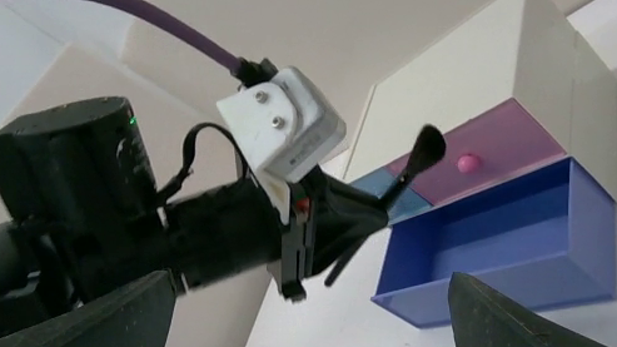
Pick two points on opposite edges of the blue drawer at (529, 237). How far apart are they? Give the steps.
Actual span ≈ 23.1 cm
Edge pixels: (385, 261), (615, 224)
Span in the image = √((615 - 385)² + (261 - 224)²) = 233 px
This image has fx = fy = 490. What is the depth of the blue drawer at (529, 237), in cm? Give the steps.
Distance from the camera = focal length × actual span / span in the image = 490 × 23.1 / 233 = 48.6 cm
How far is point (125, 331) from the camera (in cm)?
11.6
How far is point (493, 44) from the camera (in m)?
0.435
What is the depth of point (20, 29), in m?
0.959
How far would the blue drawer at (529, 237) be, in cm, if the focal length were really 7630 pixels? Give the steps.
Distance from the camera = focal length × actual span / span in the image = 7630 × 23.1 / 233 = 756.5 cm
